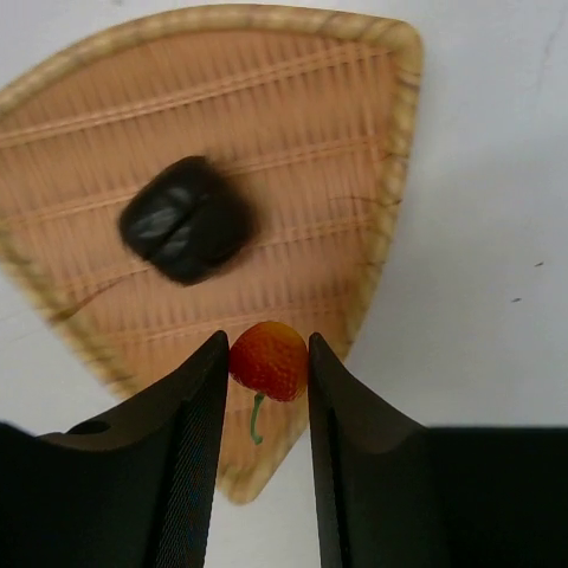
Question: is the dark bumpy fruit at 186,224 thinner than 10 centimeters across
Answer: yes

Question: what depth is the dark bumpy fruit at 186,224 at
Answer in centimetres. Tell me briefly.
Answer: It's about 20.3 centimeters away.

